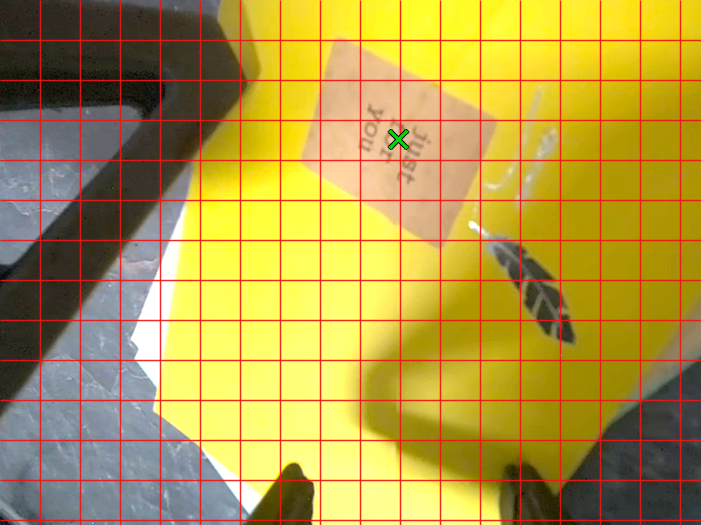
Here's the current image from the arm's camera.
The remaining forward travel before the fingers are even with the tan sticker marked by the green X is 23 mm.
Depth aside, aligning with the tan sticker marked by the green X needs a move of 4 mm to the left and 64 mm up.
